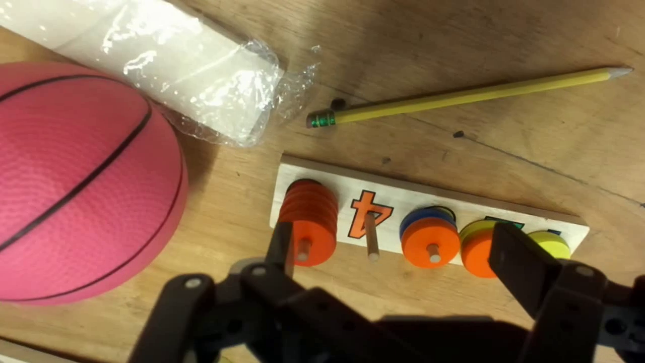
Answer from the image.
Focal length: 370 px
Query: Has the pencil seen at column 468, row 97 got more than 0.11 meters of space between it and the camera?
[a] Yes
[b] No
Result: a
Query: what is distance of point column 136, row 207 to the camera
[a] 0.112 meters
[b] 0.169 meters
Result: b
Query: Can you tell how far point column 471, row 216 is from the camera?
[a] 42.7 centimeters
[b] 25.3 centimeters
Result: b
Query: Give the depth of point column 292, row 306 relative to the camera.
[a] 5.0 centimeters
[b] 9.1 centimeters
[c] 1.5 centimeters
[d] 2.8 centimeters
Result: b
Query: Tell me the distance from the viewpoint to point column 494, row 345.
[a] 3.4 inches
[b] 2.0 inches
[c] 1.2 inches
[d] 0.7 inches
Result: a
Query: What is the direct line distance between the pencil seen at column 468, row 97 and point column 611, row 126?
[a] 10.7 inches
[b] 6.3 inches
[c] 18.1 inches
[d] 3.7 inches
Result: d
